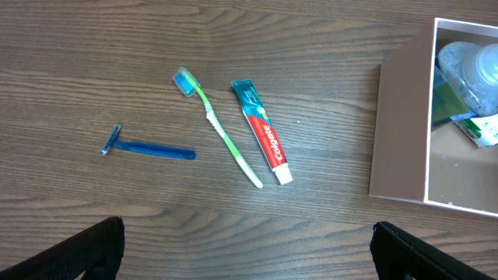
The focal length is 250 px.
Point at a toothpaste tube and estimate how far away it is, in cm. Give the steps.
Position in the image: (254, 113)
Endpoints: (239, 80), (287, 182)
Apparent size = √((287 - 239)² + (182 - 80)²) = 113 px
True size ≈ 14.3 cm
Distance from the camera = focal length · true size / apparent size = 250 · 14.3 / 113 = 31.6 cm
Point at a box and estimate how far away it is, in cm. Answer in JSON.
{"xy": [415, 159], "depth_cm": 23.5}
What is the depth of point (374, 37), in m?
0.357
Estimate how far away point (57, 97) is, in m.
0.334
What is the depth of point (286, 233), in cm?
31.2
